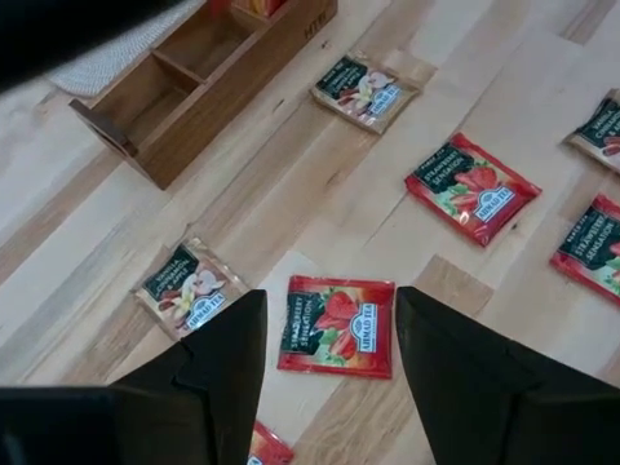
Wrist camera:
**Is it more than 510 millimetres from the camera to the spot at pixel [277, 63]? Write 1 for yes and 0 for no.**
0

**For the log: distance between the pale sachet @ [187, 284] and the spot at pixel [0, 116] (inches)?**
11.2 inches

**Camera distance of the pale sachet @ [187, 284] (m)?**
0.308 metres

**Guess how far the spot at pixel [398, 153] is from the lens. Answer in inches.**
13.3 inches

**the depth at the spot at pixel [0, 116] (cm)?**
40.5 centimetres

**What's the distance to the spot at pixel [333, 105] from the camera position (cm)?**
36.0 centimetres

